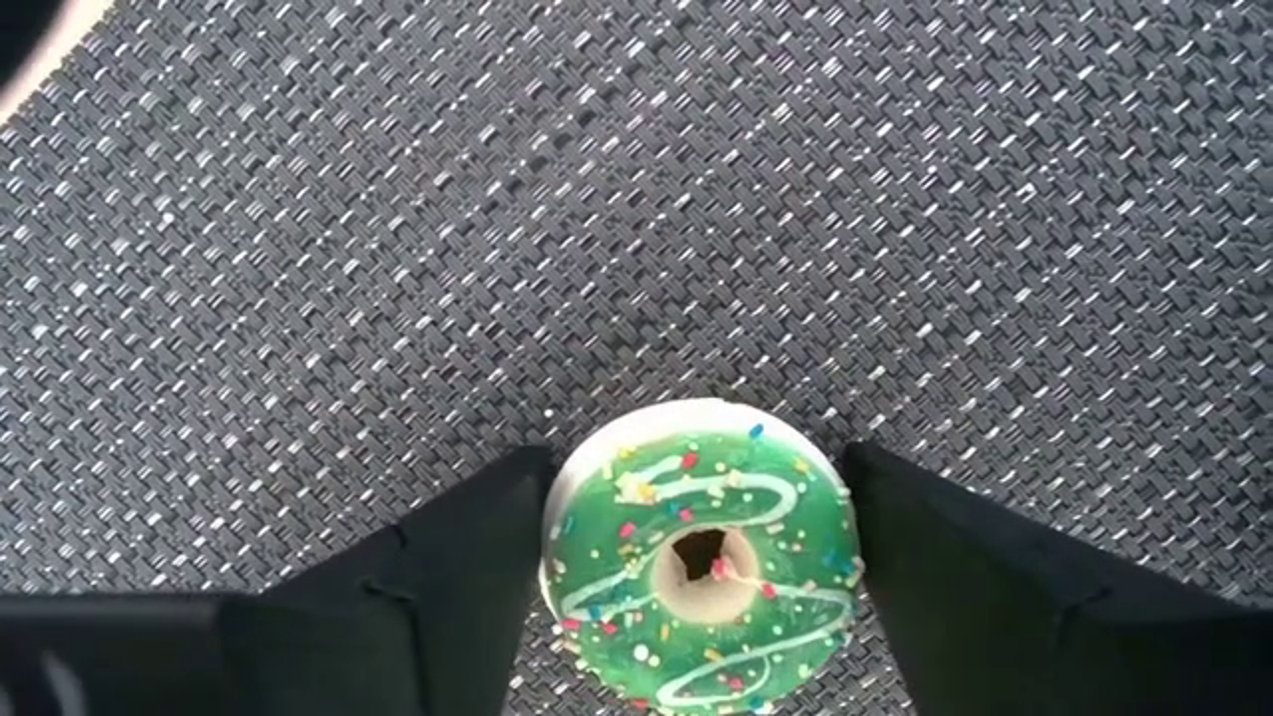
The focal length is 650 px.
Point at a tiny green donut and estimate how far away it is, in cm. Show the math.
Pixel: (701, 575)
Endpoints: (545, 556), (858, 556)
Span in pixels = 858 - 545 = 313 px
Physical span: about 4.4 cm
Depth = focal length * physical span / span in pixels = 650 * 4.4 / 313 = 9.1 cm
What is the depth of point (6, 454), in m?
0.110
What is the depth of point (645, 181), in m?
0.100
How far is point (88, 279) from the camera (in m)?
0.105
